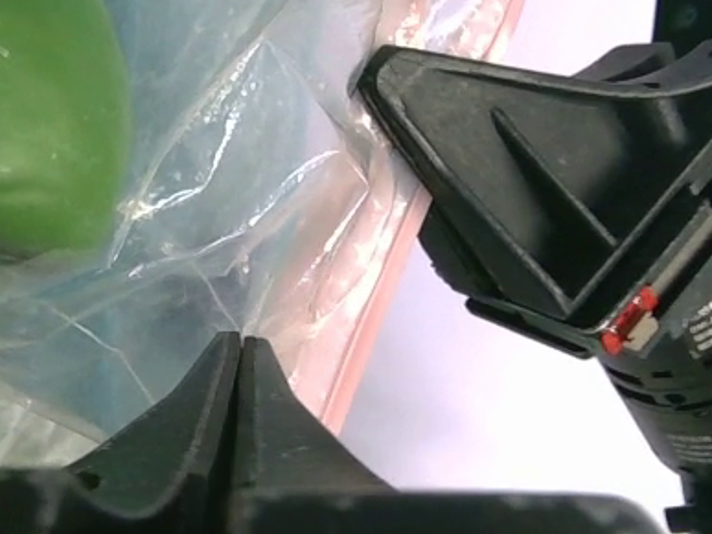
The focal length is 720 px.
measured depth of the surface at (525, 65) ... 72.3 cm
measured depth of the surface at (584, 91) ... 18.9 cm
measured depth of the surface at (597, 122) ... 19.8 cm
